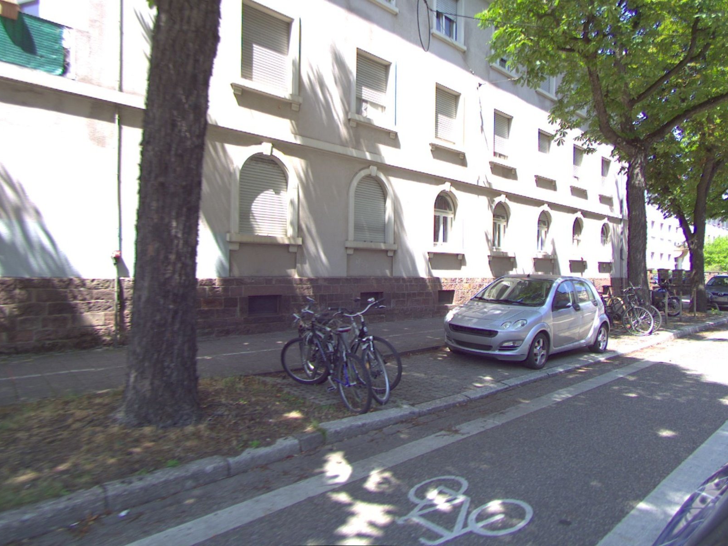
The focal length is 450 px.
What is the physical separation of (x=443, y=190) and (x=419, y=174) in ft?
4.32

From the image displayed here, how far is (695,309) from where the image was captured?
1668 centimetres

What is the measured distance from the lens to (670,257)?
158 feet

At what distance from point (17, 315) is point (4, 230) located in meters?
1.23

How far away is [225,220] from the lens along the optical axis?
8.80m

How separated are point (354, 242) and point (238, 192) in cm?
310

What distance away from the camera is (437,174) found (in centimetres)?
1312

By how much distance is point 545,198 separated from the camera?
17433 millimetres

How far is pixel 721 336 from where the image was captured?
11.4m

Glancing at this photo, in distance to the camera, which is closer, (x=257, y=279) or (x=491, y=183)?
(x=257, y=279)

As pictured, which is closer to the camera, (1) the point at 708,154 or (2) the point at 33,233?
(2) the point at 33,233

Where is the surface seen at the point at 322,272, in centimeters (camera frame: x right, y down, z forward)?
(-97, -1, 1043)

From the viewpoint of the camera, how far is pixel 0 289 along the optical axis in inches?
251

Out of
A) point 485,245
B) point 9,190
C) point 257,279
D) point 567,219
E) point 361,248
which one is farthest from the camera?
point 567,219

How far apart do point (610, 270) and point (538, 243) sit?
670 centimetres

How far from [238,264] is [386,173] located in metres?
4.77

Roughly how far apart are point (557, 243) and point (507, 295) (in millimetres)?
10210

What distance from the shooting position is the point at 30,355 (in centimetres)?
657

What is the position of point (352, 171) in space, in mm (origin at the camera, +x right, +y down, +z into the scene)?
(-279, -2386, 10994)

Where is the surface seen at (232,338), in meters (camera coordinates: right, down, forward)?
(-2.52, 1.20, 8.54)

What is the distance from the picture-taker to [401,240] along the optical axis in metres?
12.2

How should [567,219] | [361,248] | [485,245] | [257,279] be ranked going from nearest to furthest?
[257,279], [361,248], [485,245], [567,219]
